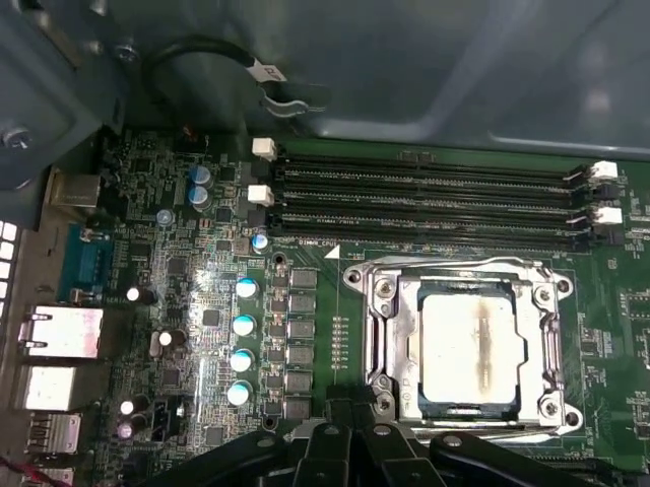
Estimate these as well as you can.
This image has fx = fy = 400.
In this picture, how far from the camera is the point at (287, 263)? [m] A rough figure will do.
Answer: Maybe 0.18 m.
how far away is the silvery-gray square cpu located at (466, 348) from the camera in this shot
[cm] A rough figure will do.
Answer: Depth: 17 cm.
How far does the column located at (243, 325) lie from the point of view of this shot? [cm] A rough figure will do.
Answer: The depth is 16 cm.
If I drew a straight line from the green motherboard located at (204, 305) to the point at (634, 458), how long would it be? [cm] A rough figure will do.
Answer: Around 19 cm, point to point.
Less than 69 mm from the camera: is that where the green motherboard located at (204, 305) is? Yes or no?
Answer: no
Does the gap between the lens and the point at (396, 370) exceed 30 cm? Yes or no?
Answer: no
